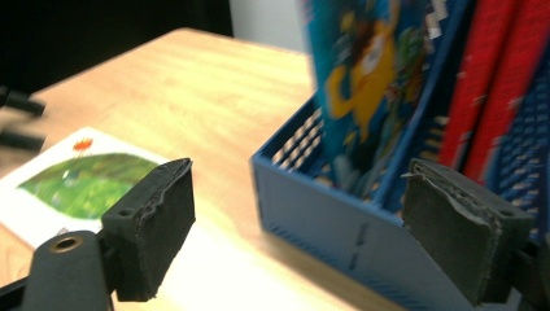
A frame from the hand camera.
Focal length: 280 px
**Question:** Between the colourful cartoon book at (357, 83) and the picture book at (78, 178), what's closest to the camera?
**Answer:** The colourful cartoon book.

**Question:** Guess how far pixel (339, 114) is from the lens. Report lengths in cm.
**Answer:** About 18.8 cm.

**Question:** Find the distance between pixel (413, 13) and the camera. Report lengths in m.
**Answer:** About 0.256 m.

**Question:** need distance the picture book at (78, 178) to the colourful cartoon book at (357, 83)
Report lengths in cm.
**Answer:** About 29.4 cm.

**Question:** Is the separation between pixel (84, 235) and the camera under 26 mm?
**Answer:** No.

